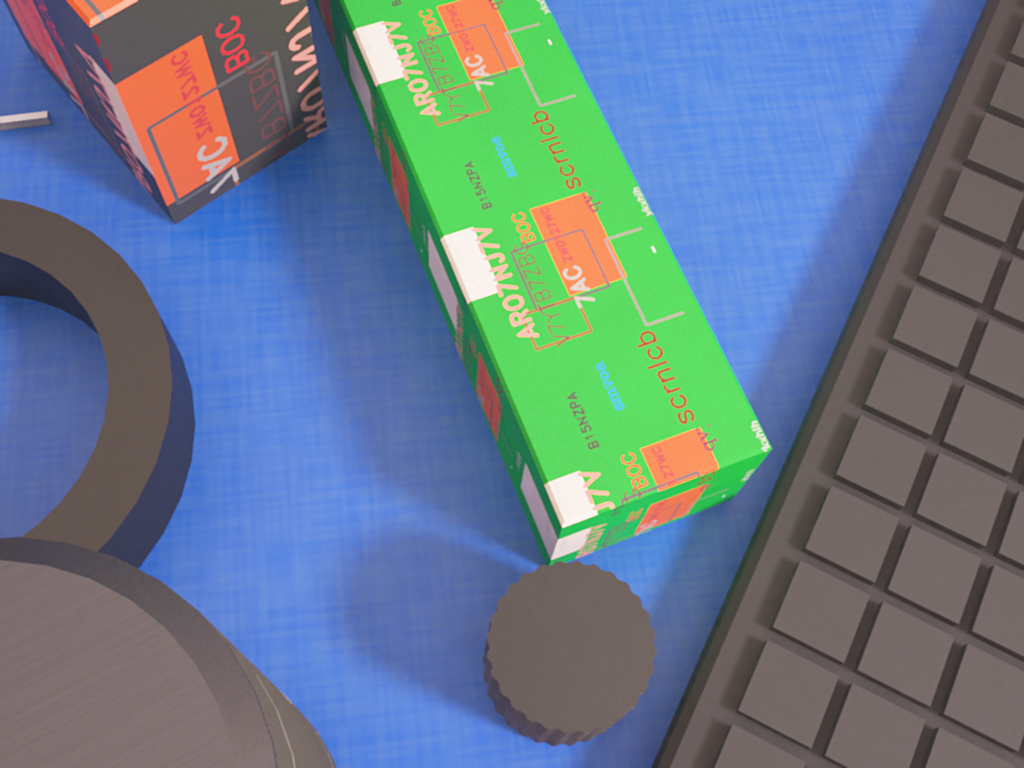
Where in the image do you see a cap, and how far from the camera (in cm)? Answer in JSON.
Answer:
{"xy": [567, 653], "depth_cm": 21.8}

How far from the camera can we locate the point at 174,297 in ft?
0.90

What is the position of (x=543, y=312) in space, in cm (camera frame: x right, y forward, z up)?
(0.7, 23.7, 1.5)

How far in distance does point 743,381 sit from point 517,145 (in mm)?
80

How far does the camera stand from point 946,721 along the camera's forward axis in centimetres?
23.1

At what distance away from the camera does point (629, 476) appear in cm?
22.4

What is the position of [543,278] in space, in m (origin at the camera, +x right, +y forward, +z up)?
(0.007, 0.241, 0.023)

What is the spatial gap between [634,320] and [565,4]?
12.3 cm

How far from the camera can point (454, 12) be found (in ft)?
0.88

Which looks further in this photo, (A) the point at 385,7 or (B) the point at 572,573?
(A) the point at 385,7

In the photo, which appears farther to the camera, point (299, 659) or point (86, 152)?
point (86, 152)

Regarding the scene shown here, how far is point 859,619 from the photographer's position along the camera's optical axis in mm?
235

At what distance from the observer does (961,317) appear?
0.27 meters

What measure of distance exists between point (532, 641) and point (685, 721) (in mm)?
38

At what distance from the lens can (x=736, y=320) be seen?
280mm

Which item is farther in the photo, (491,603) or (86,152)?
(86,152)

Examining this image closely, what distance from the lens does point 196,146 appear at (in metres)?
0.26

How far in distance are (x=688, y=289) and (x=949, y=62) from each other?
13.4cm
